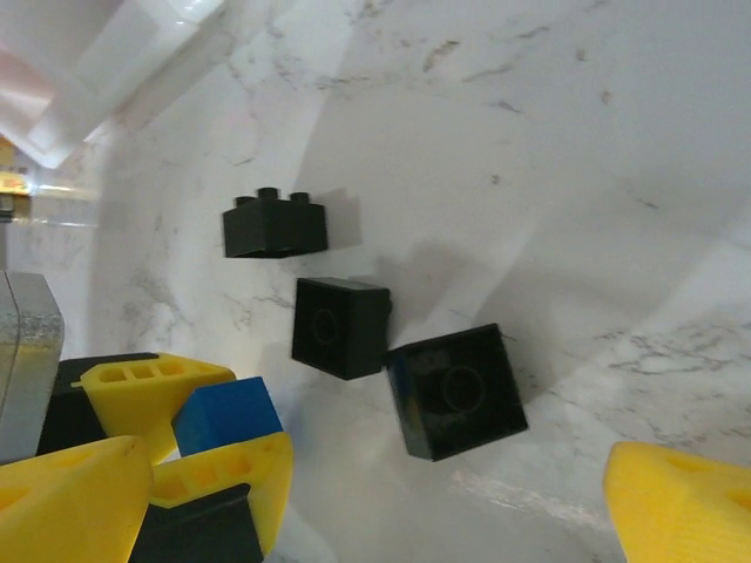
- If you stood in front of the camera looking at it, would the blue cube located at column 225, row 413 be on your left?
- No.
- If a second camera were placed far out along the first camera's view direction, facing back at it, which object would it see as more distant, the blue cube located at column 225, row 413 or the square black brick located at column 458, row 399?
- The square black brick.
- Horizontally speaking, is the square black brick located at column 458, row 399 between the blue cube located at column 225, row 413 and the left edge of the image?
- No.
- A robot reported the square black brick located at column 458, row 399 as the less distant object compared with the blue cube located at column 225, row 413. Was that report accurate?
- Yes.
